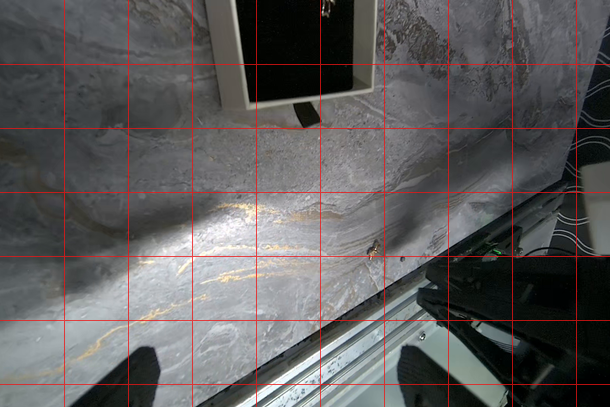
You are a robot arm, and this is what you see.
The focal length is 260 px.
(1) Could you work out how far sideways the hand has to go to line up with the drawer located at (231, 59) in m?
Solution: Left by 0.02 meters.
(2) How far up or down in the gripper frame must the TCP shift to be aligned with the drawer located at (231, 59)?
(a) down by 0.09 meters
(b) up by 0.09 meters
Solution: (b) up by 0.09 meters
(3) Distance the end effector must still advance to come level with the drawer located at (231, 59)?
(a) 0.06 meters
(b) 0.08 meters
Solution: (a) 0.06 meters
